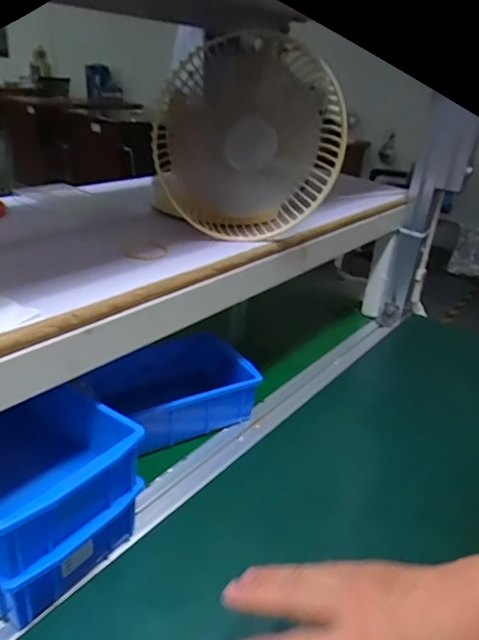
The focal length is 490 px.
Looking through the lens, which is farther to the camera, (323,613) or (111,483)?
(111,483)

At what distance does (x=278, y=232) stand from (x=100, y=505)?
331 mm

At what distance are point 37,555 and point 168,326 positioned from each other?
1.215ft

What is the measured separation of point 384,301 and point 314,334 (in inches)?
6.59

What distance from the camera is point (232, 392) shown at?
1.890 feet

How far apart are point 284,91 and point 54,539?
0.47 metres

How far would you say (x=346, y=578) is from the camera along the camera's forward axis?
1.103ft

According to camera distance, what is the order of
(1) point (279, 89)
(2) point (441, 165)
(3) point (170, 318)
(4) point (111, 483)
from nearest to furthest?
(4) point (111, 483)
(1) point (279, 89)
(3) point (170, 318)
(2) point (441, 165)

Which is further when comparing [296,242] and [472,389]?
[472,389]

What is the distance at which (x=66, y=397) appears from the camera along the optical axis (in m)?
0.45

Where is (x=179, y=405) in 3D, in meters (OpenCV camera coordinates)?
(-0.068, 0.096, 0.559)

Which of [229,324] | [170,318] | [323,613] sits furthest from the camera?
[229,324]

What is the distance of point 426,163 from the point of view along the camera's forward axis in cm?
79.9

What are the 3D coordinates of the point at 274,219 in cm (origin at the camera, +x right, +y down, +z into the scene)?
(4.0, -11.5, 56.7)

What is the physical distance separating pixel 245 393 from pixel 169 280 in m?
0.21

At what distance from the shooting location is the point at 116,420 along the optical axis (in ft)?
1.38

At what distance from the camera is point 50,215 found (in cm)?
54.5

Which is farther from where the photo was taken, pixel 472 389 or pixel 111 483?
pixel 472 389

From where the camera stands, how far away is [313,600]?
0.32 m

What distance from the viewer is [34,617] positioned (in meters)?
0.38

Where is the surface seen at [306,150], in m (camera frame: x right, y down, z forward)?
(0.073, -0.185, 0.538)

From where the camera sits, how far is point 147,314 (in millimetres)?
688

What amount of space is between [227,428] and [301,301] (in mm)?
434
